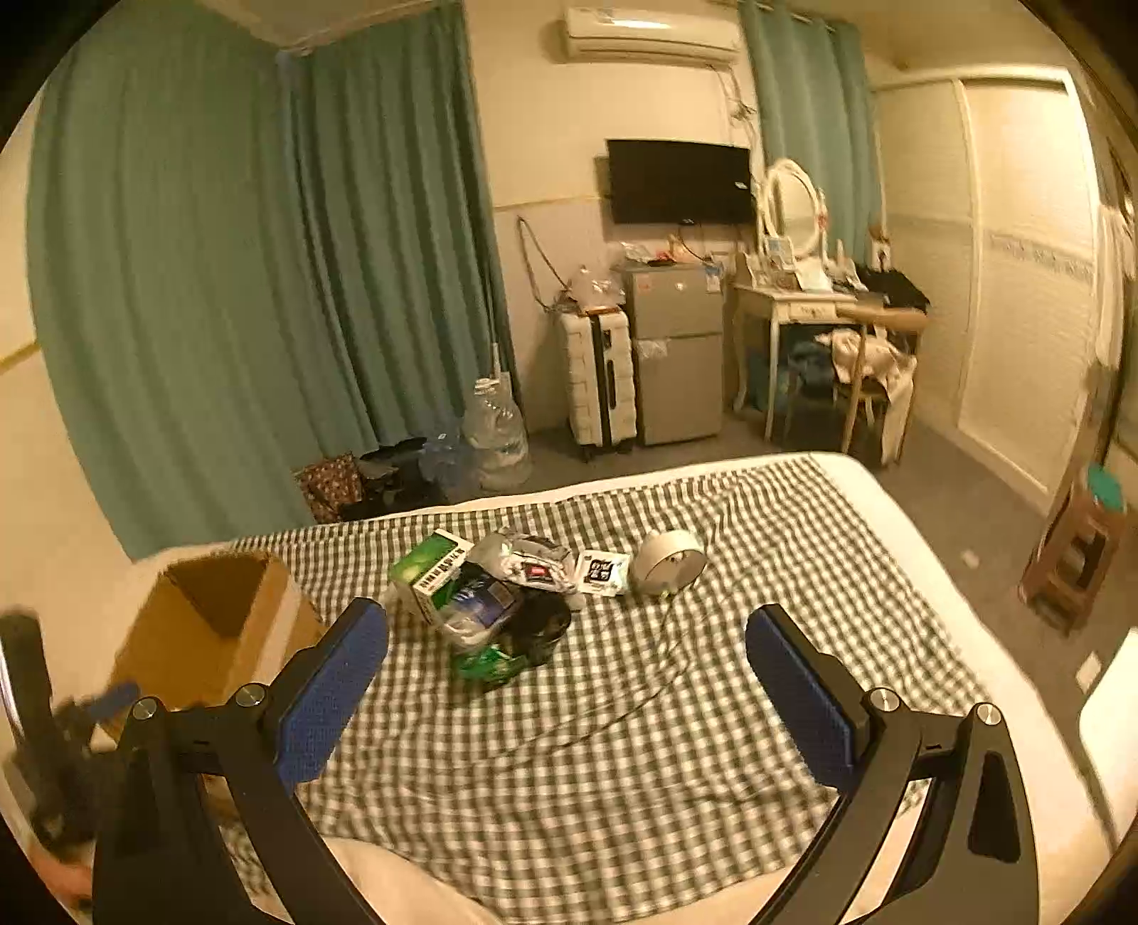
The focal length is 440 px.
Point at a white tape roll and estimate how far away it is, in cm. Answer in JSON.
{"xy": [669, 560], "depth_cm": 46.4}
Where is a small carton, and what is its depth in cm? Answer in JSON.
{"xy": [424, 576], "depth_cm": 45.7}
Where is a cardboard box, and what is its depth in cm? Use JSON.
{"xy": [222, 621], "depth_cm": 44.9}
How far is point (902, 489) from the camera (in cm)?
145.3
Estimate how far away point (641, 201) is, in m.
1.694
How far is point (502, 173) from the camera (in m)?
1.636
